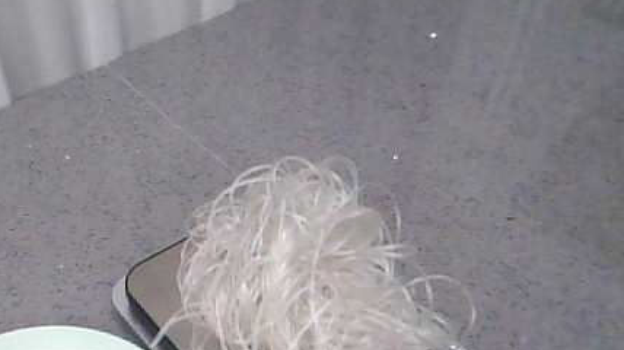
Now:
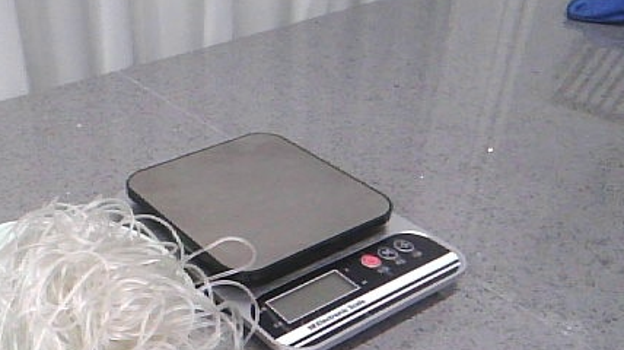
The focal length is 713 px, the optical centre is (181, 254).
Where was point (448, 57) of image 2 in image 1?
[479, 35]
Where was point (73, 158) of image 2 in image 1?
[63, 209]
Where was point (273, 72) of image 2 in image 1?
[281, 63]
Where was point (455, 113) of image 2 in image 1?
[487, 127]
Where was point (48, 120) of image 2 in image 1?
[33, 147]
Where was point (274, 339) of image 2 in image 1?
out of view
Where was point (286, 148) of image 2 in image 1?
hidden
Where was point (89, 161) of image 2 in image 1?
[81, 214]
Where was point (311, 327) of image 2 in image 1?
out of view
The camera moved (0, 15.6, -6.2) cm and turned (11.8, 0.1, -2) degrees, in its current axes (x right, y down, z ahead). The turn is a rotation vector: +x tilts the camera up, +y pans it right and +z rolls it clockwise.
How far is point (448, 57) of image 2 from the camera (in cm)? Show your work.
Same point in image 1: (479, 35)
Lens distortion: small
Without the rotation = (479, 35) rotated by (-11.8, -0.1, 2) degrees = (471, 198)
Parallax in y = 198 - 57 = 141 px
Pixels from centre = 198 - 254 = -56 px
Depth = (focal length * move down - pixels from centre * move ahead) / parallax = (713 * 15.6 - (-56) * (-6.2)) / 141 = (11122.8 - 347.2) / 141 = 10775.6 / 141 = 76.4 cm
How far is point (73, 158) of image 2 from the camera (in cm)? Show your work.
Same point in image 1: (63, 209)
Lens distortion: small
Without the rotation = (63, 209) rotated by (-11.8, -0.1, 2) degrees = (60, 352)
Parallax in y = 352 - 158 = 194 px
Pixels from centre = 352 - 254 = 98 px
Depth = (focal length * move down - pixels from centre * move ahead) / parallax = (713 * 15.6 - 98 * (-6.2)) / 194 = (11122.8 - (-607.6)) / 194 = 11730.4 / 194 = 60.5 cm
